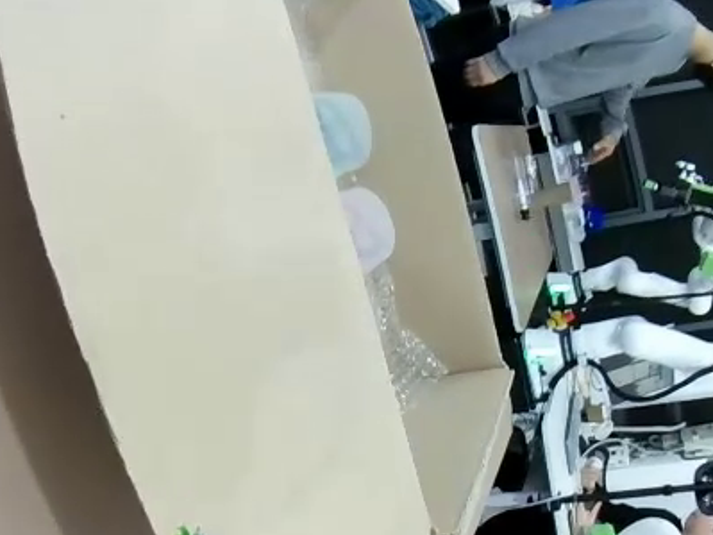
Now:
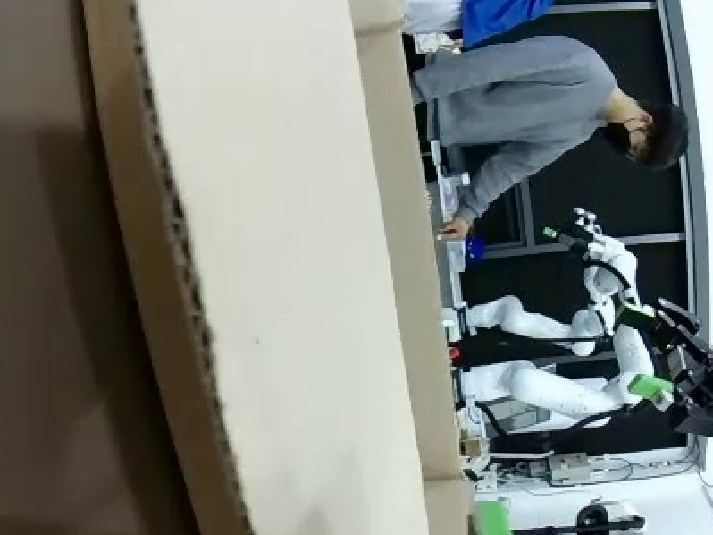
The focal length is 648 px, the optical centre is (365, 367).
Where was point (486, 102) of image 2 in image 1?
[577, 67]
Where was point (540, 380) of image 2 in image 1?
[651, 333]
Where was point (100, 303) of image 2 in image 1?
hidden
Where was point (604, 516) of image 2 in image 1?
out of view
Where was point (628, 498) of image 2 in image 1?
out of view
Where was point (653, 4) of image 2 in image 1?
out of view
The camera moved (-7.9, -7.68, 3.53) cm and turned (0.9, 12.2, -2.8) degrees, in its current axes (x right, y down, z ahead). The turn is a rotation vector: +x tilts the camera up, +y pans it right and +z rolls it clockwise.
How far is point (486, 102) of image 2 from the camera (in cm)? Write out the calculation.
Match in image 1: (577, 67)
Lens distortion: too large to triangulate
Depth by eye ≈ 224.6 cm
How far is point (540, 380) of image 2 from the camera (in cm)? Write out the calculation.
Match in image 1: (651, 333)
Lens distortion: too large to triangulate
Depth by eye ≈ 195.6 cm
